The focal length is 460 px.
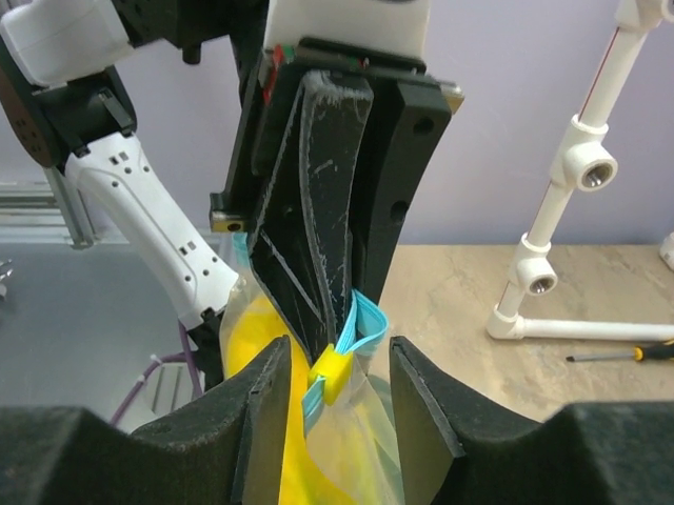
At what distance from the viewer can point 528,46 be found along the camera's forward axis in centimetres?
60.2

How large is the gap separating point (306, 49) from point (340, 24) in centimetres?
1.5

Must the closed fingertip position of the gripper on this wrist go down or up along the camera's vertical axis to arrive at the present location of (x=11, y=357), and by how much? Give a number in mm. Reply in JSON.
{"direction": "down", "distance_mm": 101}

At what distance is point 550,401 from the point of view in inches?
22.41

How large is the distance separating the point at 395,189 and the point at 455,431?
0.119 metres

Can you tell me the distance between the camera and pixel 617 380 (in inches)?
23.58

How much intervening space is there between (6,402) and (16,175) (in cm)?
46.2

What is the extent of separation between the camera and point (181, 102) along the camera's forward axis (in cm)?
61.8

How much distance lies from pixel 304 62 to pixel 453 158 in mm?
601

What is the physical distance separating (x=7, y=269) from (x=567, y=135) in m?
0.724

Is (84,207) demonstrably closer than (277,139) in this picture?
No

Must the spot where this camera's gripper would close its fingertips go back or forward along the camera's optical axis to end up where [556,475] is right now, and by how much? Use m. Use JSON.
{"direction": "back", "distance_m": 0.111}

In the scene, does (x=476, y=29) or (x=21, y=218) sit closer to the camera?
(x=476, y=29)

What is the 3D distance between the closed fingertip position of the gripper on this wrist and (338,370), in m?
0.013

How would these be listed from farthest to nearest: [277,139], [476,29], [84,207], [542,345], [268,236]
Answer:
1. [84,207]
2. [542,345]
3. [476,29]
4. [268,236]
5. [277,139]

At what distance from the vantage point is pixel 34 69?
1.206 feet

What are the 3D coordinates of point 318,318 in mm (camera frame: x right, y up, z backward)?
(-7, -26, -180)

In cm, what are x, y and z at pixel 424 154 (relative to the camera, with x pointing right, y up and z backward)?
(3.2, 3.6, -16.6)

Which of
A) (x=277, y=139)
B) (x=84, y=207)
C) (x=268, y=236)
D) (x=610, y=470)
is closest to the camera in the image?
(x=610, y=470)

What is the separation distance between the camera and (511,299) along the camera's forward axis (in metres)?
0.580

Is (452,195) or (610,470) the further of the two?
(452,195)

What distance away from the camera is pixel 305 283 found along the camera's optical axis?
0.187 meters

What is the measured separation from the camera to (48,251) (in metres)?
0.702

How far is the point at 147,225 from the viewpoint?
42.6 cm

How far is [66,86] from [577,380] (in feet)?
2.189

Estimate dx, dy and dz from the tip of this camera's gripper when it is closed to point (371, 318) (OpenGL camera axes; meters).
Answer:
(0.012, 0.003, -0.024)

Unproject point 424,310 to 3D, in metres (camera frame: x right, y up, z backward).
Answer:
(0.130, -0.086, -0.671)
